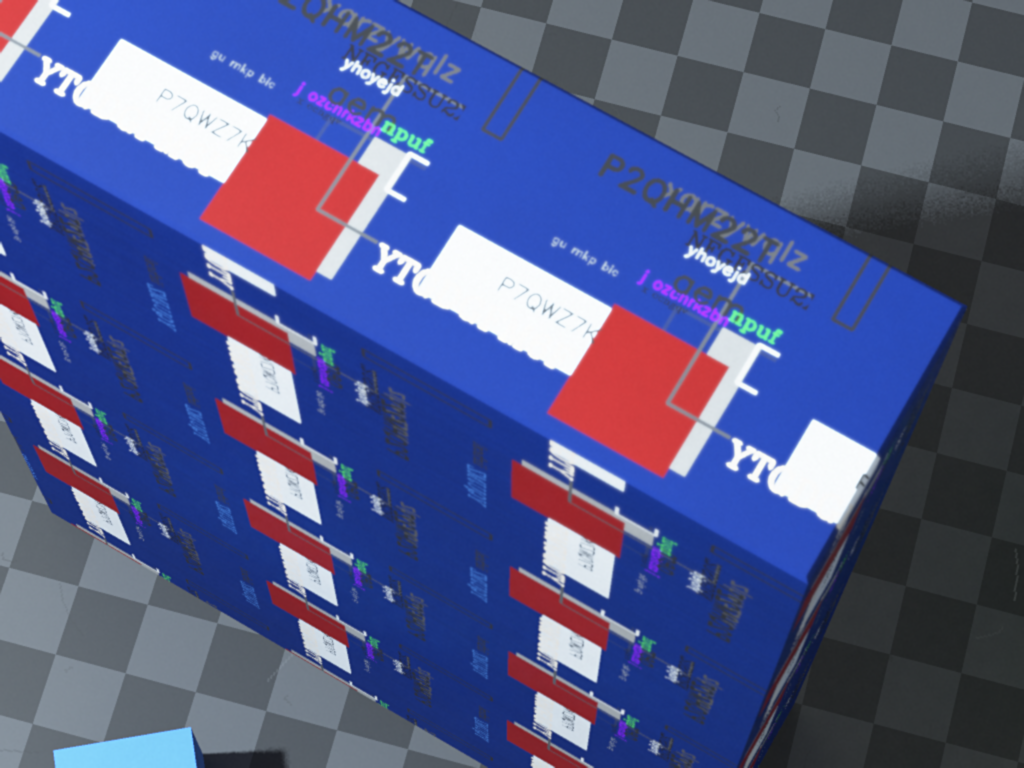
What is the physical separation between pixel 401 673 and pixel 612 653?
0.445ft

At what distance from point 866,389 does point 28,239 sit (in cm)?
15.9

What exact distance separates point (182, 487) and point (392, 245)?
181 millimetres

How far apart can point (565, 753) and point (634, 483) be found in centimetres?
21.6

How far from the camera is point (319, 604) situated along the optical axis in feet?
2.16

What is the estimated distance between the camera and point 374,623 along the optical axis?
64.5 centimetres

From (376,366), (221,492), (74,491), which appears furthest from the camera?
(74,491)

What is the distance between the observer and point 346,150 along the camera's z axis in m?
0.47

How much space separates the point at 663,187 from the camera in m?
0.47

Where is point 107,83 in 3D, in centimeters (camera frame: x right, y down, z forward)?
(-6.6, -4.9, 47.2)

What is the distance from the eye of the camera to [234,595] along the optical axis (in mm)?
706

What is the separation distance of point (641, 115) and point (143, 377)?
254mm

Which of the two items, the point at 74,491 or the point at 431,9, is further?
the point at 431,9

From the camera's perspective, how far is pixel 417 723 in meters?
0.72

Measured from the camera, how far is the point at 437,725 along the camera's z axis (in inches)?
27.92

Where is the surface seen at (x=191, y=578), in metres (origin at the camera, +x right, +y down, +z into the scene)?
(-0.080, 0.048, 0.717)

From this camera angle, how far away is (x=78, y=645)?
73.2cm

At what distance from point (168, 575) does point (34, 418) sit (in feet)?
0.30

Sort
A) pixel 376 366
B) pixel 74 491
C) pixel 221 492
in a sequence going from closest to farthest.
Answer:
pixel 376 366 → pixel 221 492 → pixel 74 491

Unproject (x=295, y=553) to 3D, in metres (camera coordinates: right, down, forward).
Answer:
(-0.047, 0.037, 0.626)

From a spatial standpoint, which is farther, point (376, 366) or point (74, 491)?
point (74, 491)

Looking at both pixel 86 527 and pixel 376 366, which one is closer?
pixel 376 366

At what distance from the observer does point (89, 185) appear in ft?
1.54
